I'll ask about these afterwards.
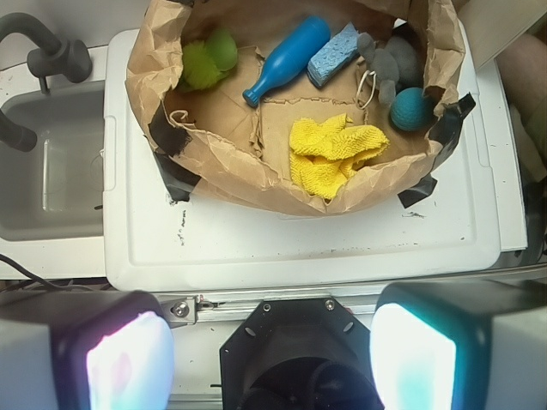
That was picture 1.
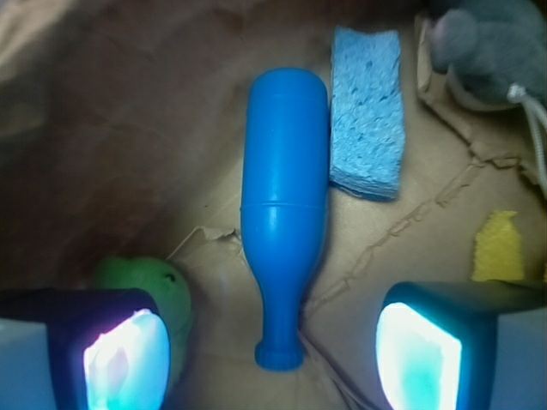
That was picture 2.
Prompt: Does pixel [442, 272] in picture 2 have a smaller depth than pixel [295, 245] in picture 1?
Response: yes

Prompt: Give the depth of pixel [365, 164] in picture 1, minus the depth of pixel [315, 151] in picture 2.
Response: 16.0 cm

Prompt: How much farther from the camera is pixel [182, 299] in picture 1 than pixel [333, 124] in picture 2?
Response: 16.0 cm

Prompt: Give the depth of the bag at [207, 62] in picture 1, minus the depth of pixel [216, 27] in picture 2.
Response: 16.4 cm

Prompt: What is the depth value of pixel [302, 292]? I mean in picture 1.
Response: 27.7 cm

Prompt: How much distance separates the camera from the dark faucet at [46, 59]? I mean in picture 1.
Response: 27.2 cm

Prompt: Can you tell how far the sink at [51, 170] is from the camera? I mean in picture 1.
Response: 34.7 cm

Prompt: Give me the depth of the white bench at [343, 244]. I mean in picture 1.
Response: 28.1 cm

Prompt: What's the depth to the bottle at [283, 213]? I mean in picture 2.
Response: 10.1 cm

